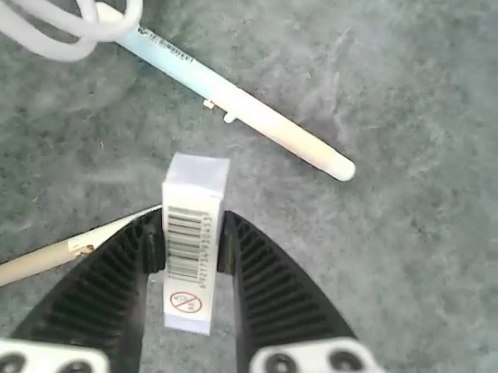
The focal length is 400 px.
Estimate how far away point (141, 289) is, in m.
0.10
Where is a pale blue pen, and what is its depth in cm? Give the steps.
Position in the image: (221, 93)
Opposite edges: (226, 121), (244, 92)
Apparent size = √((244 − 226)² + (121 − 92)²) = 34 px
Physical size ≈ 1.7 cm
Distance = focal length × physical size ÷ apparent size = 400 × 1.7 ÷ 34 = 20.0 cm
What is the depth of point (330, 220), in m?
0.21
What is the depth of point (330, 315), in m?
0.09
